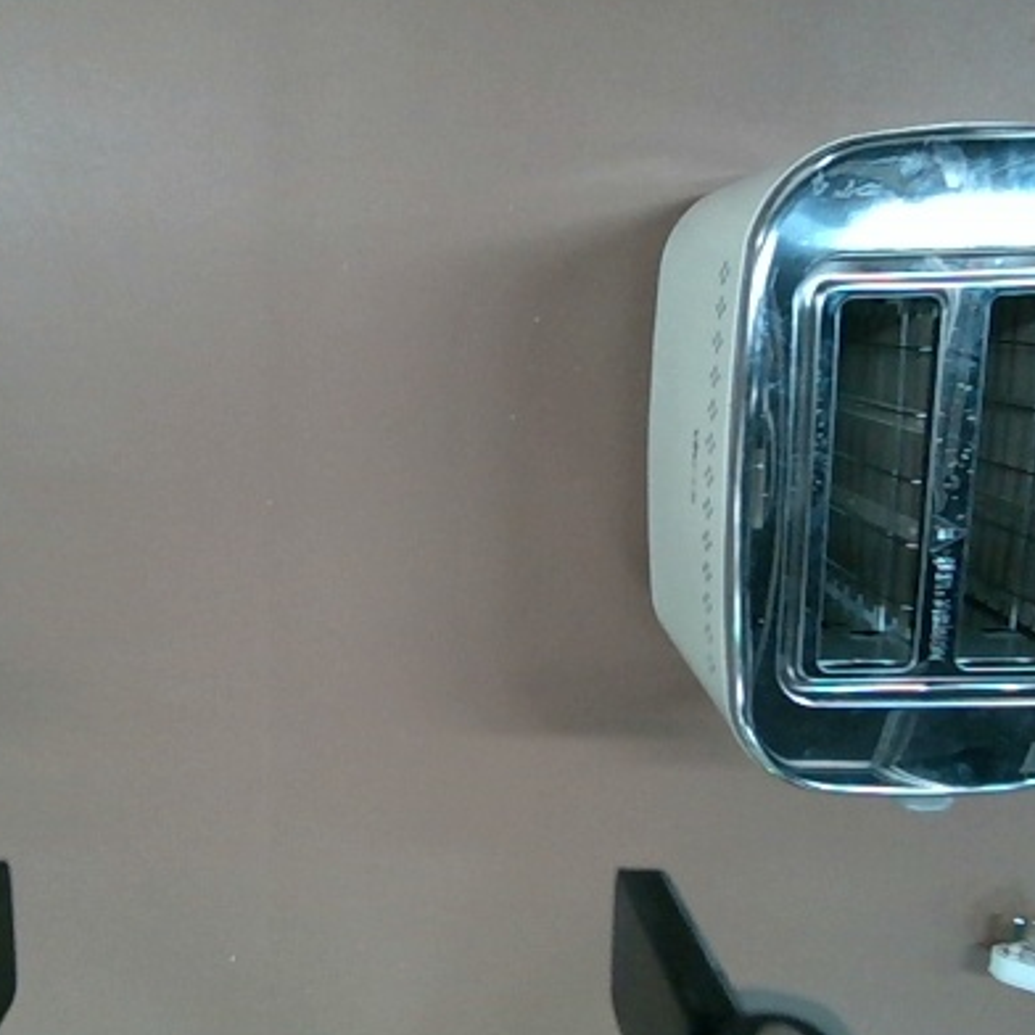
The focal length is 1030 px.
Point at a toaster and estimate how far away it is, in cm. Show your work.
Position in the image: (906, 421)
Edges: (882, 792), (931, 129)
Size in the image = sqrt((931 - 882)^2 + (792 - 129)^2) = 665 px
Actual size: about 24.6 cm
Distance = focal length * actual size / size in the image = 1030 * 24.6 / 665 = 38.1 cm
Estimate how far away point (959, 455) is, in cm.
37.8
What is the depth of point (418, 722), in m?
0.595
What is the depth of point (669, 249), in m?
0.510
